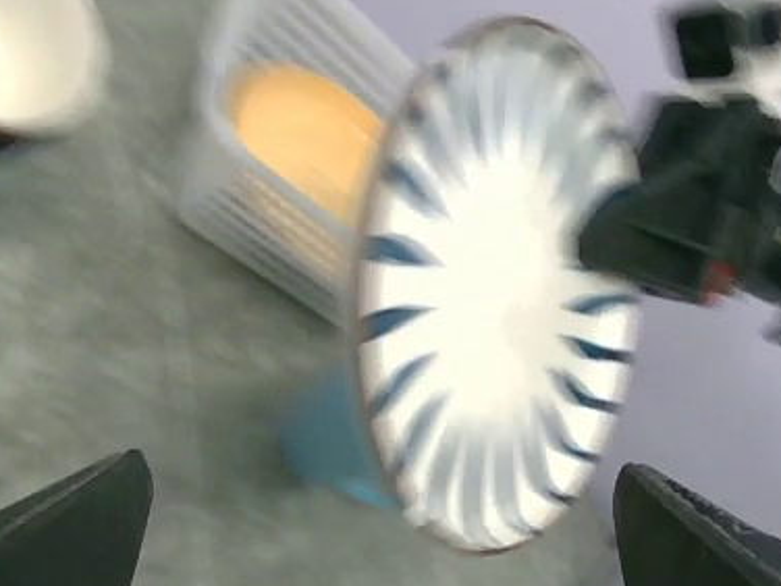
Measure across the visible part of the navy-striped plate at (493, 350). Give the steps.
Actual span ≈ 19.2 cm
Opposite edges: (487, 551), (504, 20)
Span in pixels = √((504 − 487)² + (551 − 20)²) = 531 px
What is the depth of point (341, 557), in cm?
54.4
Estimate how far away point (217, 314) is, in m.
0.551
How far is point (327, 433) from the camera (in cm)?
50.9
